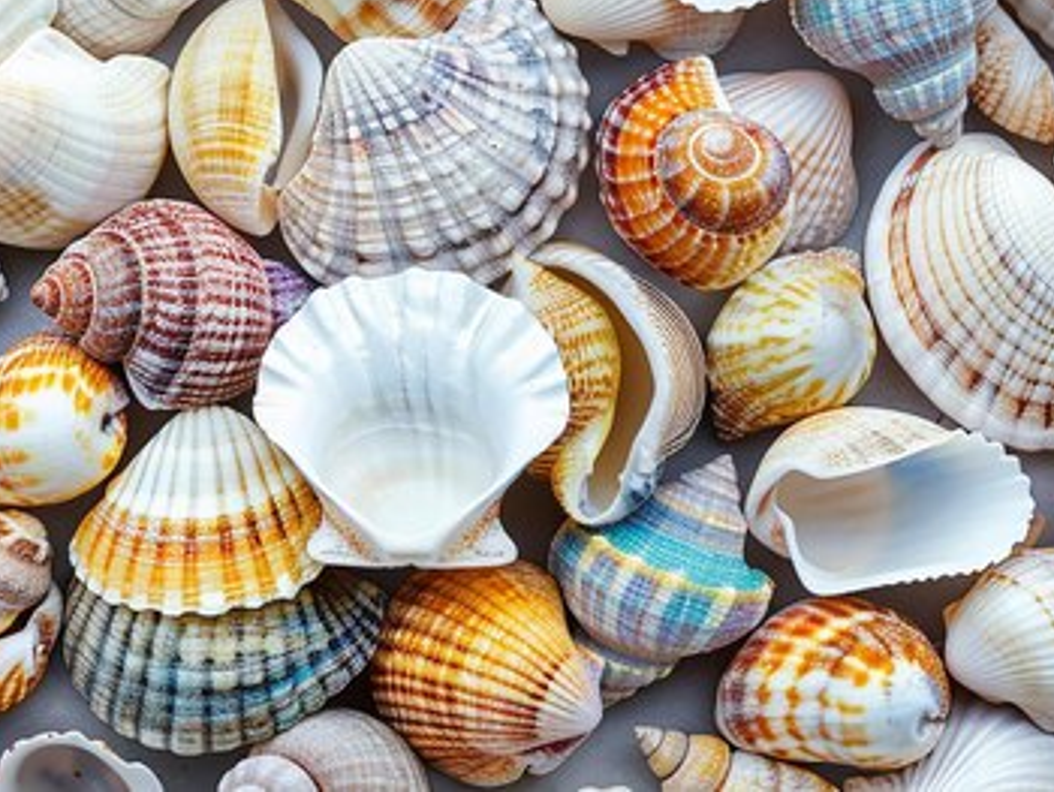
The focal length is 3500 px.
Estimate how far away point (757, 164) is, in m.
0.459
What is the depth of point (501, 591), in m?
0.476
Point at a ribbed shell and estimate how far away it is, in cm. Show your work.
Pixel: (221, 664)
Opposite edges: (73, 682), (377, 639)
Size in pixels = √((377 - 73)² + (682 - 639)²) = 307 px
Physical size ≈ 4.2 cm
Depth = focal length × physical size / size in pixels = 3500 × 4.2 / 307 = 47.9 cm
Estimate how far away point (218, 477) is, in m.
0.474
